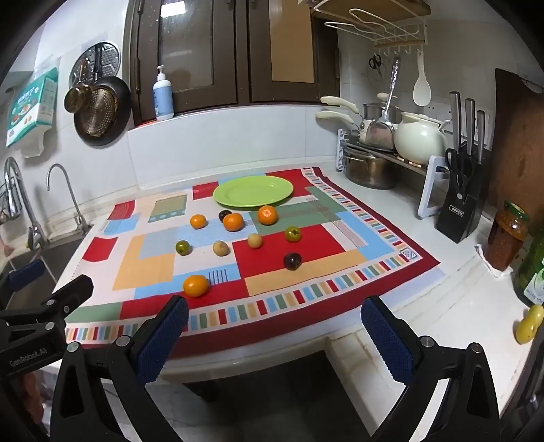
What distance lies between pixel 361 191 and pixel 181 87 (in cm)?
68.0

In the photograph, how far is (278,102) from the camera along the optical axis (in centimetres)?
63.9

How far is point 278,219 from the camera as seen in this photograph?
0.459m

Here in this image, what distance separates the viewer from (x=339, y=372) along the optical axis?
19.6cm

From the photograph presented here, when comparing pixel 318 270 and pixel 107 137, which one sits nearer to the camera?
pixel 318 270

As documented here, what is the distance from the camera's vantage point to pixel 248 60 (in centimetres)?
52.6

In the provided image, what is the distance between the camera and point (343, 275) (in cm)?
31.2

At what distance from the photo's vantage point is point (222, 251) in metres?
0.353

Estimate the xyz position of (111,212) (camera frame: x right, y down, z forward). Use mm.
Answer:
(-568, -74, 559)

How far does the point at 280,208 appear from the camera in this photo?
502mm

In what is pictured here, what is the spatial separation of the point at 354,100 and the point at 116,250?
892 mm

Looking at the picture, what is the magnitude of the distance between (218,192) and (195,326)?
0.404 m

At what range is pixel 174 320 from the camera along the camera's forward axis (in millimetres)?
86

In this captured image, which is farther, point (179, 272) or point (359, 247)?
point (359, 247)

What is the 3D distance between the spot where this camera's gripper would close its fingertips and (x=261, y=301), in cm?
15.9

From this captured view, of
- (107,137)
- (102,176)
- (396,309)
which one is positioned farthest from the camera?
(102,176)

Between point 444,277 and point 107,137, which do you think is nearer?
point 444,277

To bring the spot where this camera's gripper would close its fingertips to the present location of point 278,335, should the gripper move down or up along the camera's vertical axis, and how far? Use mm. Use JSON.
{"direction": "down", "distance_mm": 86}

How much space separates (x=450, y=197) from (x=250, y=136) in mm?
600

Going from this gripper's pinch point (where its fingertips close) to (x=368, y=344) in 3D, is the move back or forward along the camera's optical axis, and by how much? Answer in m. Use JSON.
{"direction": "forward", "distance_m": 0.079}

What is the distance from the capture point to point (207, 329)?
237 millimetres

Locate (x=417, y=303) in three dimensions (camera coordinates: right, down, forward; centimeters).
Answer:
(21.1, 10.3, 24.8)

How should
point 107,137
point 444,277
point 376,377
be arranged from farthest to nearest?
point 107,137 > point 444,277 > point 376,377

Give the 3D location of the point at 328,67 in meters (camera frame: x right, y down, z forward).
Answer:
(0.205, -0.640, 0.597)

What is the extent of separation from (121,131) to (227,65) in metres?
0.401

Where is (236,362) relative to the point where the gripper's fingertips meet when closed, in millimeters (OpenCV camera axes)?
(-44, 109, 73)

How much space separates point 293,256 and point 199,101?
0.596 metres
